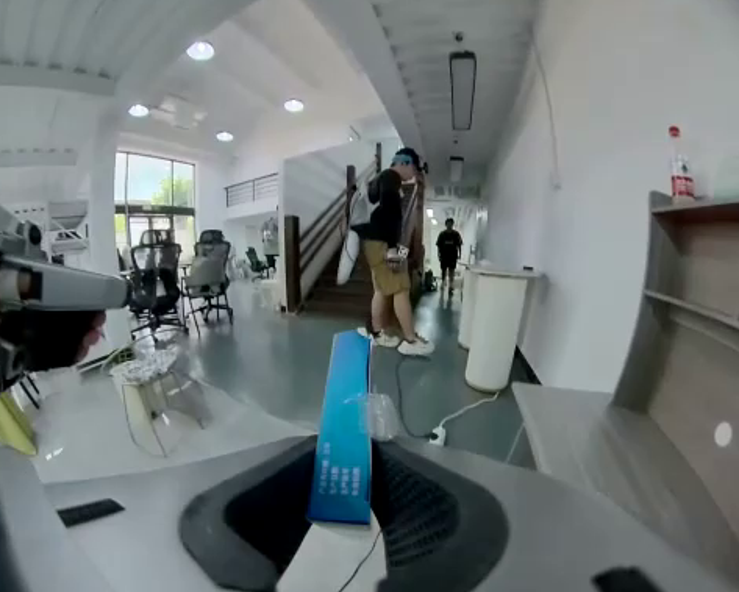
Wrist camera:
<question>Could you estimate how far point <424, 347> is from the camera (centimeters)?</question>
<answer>It's 198.9 centimeters away.</answer>
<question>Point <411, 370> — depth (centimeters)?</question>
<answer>The camera is 165.5 centimeters from point <411, 370>.</answer>
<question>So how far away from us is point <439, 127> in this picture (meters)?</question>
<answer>I'd estimate 2.948 meters.</answer>
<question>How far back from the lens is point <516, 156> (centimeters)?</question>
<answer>Looks like 214.0 centimeters.</answer>
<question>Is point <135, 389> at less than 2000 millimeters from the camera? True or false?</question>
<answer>true</answer>
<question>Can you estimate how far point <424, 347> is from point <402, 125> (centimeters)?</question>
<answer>Roughly 269.8 centimeters in a straight line.</answer>
